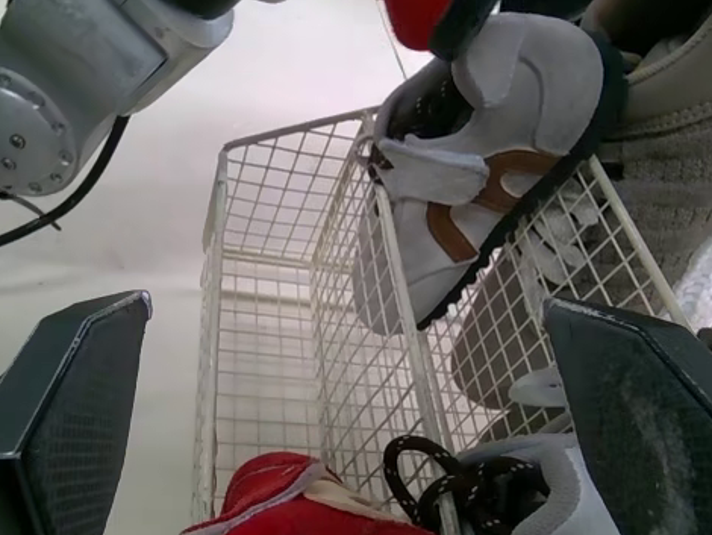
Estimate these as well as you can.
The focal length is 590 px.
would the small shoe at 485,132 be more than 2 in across yes
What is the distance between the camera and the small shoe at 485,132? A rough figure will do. It's about 0.21 m away.
